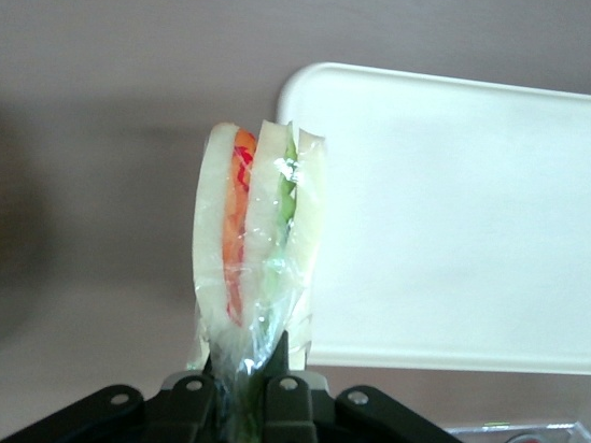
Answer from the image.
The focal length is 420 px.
How far from the camera would you say the sandwich @ 255,244 is? I need it in centimetres.
Its depth is about 13.9 cm.

What's the as-the-crow-flies distance from the surface at 348,349 to the sandwich @ 255,244? I need it in centimetres.
It's about 29.4 cm.

I'm trying to figure out if the surface at 130,190 or the surface at 531,258 is closer to the camera. Which?
The surface at 130,190 is the nearer one.

Estimate the distance that separates the surface at 531,258 and the surface at 539,182. I need it in centimetres.
That's roughly 7.3 cm.

How far away from the viewer does the surface at 348,349 sit? I need it in centimetres.
I'd say 40.2 cm.

distance camera the surface at 341,239
I need it in centimetres.
It's about 35.9 cm away.

How far away from the viewer does the surface at 539,182 sit? I need it in centimetres.
Looks like 35.8 cm.

